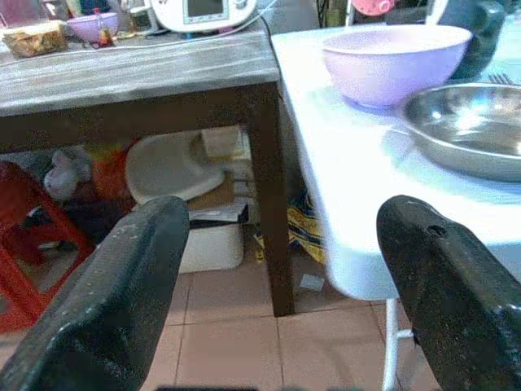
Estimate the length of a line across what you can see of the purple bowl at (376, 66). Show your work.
True size ≈ 12.2 cm
Opposite edges: (327, 69), (459, 63)
Size in pixels = √((459 − 327)² + (69 − 63)²) = 132 px
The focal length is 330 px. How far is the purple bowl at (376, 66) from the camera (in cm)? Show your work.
Distance = focal length × true size / size in pixels = 330 × 12.2 / 132 = 30.5 cm
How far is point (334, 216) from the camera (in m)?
0.22
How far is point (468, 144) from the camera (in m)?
0.26
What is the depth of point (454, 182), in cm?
22.6
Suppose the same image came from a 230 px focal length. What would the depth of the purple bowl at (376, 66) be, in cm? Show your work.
Distance = focal length × true size / size in pixels = 230 × 12.2 / 132 = 21.3 cm
